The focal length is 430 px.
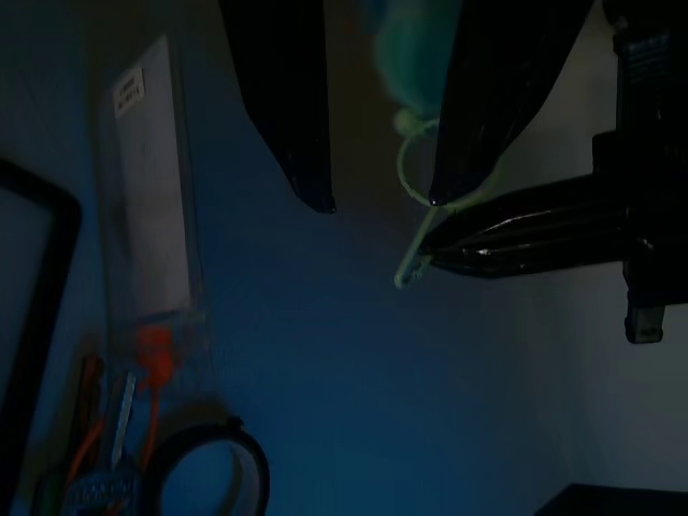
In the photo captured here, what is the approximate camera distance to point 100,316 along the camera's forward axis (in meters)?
0.13

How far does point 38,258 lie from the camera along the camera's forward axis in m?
0.12

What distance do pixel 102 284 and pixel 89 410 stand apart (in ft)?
0.12

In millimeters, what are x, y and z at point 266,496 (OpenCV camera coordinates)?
(-28, 84, 154)

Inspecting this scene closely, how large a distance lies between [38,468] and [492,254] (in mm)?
150

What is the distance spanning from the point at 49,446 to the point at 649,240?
0.18 m

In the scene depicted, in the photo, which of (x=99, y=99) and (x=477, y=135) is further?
(x=99, y=99)

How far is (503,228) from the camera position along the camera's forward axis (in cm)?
14.8

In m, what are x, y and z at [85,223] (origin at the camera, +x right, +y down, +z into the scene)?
(-0.081, -0.013, 0.132)

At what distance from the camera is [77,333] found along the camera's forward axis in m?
0.12

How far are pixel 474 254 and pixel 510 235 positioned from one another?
1.4 cm

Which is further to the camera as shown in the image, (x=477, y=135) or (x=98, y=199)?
(x=98, y=199)

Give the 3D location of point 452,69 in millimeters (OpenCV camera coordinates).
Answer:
(19, -35, 75)

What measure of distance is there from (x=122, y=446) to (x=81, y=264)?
0.06 meters

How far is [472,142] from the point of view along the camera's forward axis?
8.0cm

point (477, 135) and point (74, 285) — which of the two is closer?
point (477, 135)

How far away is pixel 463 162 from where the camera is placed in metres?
0.09

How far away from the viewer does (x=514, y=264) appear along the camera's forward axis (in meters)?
0.15

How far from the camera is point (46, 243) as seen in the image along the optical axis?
122 mm

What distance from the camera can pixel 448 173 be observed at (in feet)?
0.29
